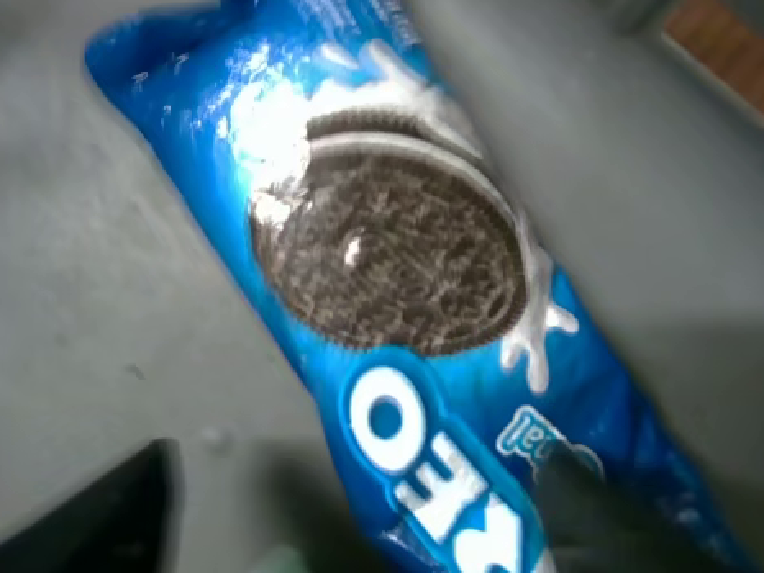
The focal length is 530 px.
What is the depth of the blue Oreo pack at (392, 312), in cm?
8.6
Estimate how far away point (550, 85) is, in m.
0.11
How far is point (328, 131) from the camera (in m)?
0.09
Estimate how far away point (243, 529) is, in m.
0.11
